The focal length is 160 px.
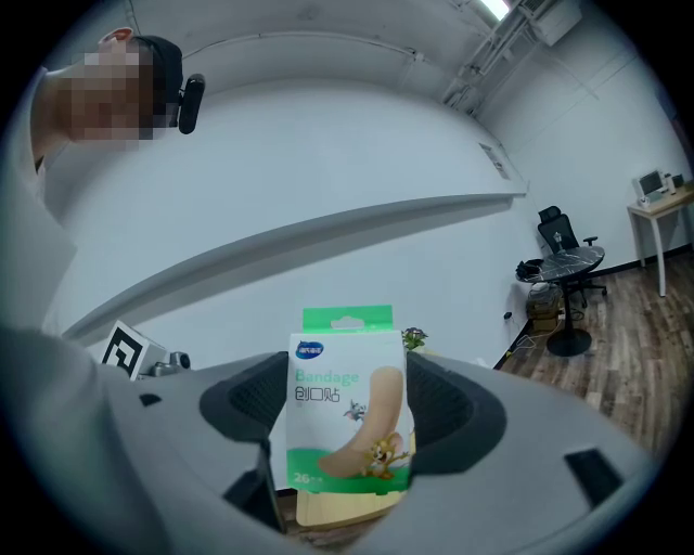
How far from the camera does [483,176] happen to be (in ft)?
3.749

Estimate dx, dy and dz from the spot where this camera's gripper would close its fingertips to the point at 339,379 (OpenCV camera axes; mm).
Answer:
(3, 5, -25)

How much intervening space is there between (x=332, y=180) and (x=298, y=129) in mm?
449

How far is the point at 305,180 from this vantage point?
0.699 meters

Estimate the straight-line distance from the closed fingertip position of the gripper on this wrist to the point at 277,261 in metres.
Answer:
0.754

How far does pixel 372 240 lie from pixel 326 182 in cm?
38.9

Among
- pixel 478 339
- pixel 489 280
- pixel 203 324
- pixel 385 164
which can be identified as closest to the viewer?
pixel 203 324

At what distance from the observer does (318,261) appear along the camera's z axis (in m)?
0.814

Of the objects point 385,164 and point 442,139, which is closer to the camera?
point 385,164

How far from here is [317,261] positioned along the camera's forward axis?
2.668 feet

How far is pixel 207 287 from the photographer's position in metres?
0.667

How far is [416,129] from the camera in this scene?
3.394ft

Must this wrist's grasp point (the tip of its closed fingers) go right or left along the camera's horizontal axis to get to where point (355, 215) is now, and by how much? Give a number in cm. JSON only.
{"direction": "right", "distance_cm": 4.6}

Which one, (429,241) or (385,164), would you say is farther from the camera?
(429,241)

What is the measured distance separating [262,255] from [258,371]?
0.804 meters

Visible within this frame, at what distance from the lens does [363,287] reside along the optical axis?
842mm

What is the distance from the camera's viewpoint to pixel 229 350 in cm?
64.2

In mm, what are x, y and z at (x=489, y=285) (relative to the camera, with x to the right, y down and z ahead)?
(1147, 86, 1078)

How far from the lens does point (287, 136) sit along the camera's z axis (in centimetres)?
72.7

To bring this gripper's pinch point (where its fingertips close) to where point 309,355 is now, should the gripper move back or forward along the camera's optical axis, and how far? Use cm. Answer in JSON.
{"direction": "back", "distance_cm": 1.9}

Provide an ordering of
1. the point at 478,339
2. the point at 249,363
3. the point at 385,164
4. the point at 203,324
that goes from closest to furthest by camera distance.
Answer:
the point at 249,363 < the point at 203,324 < the point at 385,164 < the point at 478,339

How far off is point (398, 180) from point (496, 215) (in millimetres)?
1342

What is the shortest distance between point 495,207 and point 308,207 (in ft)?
6.287

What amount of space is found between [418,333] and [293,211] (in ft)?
2.450

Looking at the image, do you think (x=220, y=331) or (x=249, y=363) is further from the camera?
(x=220, y=331)

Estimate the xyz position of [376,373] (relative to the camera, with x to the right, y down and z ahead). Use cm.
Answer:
(1.6, 5.3, 8.0)

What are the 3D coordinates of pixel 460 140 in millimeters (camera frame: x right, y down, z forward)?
(1175, -1404, 1210)
